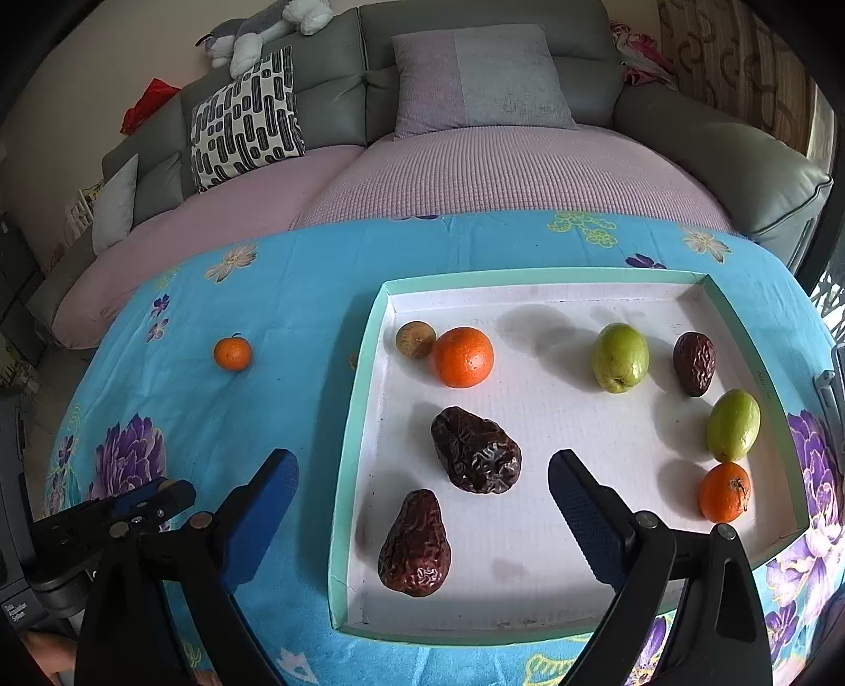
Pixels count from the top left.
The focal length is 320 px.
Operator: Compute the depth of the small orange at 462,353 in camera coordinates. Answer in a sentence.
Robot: The small orange at 462,353 is at a depth of 18.3 cm.
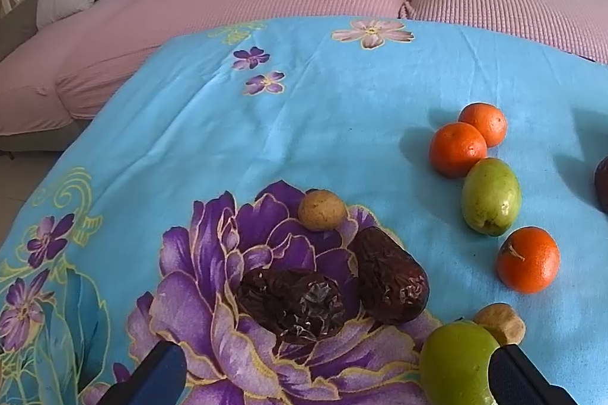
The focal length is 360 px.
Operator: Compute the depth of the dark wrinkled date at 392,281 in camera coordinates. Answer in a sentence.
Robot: The dark wrinkled date at 392,281 is at a depth of 16.4 cm.
